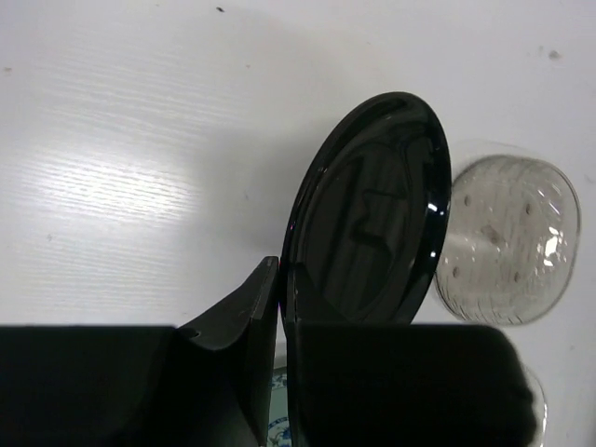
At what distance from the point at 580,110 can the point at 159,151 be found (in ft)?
1.193

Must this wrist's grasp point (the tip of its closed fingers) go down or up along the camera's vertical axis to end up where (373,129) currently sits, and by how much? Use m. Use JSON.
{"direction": "up", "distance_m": 0.064}

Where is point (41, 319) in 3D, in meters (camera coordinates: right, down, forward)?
(-0.173, 0.063, 0.243)

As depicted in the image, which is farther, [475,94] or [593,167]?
[593,167]

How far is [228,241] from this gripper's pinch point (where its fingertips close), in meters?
0.126

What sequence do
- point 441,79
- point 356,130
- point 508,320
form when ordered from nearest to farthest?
1. point 356,130
2. point 441,79
3. point 508,320

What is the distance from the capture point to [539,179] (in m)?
0.325

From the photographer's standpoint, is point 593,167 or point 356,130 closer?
point 356,130

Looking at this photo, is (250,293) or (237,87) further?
(237,87)

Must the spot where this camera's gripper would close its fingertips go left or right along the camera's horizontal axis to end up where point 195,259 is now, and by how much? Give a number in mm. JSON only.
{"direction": "left", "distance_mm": 68}

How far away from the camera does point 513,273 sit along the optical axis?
0.328m

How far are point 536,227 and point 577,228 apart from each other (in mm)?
48

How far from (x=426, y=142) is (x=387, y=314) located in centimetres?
10.2

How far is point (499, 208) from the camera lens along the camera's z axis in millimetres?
318

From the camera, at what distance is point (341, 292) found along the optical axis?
0.633 feet

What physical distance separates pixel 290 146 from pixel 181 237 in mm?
103

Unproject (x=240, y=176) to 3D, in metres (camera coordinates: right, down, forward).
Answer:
(-0.041, -0.036, 0.264)

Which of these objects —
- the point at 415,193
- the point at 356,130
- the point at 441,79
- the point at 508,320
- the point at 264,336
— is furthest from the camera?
the point at 508,320

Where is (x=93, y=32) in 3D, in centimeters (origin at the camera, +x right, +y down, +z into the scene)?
(-13.2, -12.6, 23.4)

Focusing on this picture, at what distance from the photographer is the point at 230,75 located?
256 millimetres

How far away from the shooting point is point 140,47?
24.1 centimetres

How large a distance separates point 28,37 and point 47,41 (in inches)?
0.40

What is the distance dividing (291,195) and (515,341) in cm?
25.2

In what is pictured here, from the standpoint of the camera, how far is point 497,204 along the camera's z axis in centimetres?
31.7

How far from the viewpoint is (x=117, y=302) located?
253 millimetres

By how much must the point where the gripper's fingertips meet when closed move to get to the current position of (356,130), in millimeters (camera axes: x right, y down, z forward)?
(32, -60, 14)

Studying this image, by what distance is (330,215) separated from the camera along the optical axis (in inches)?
6.91
